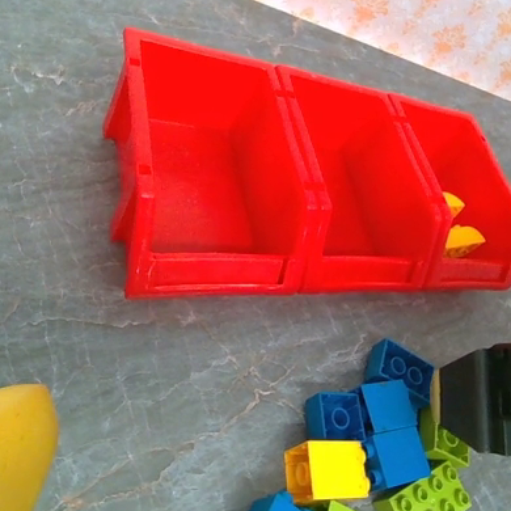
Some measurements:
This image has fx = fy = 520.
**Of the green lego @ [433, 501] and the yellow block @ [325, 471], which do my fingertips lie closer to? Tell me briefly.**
Pretty sure it's the yellow block.

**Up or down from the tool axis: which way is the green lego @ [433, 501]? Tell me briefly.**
The gripper should go down.

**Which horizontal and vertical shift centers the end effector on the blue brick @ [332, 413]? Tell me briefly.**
The offset is 0.7 inches right and 7.4 inches down.

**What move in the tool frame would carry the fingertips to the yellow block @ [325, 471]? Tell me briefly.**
You'd move 0.5 inches right, 7.6 inches down and 5.4 inches forward.

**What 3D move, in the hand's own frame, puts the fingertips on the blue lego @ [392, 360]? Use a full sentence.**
It's 2.6 inches right, 7.5 inches down and 9.0 inches forward in the gripper's frame.

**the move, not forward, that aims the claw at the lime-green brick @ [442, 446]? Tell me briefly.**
Correction is 3.9 inches right and 9.2 inches down.

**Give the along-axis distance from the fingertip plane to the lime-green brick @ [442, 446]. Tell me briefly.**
The lime-green brick @ [442, 446] is 7.5 inches ahead.

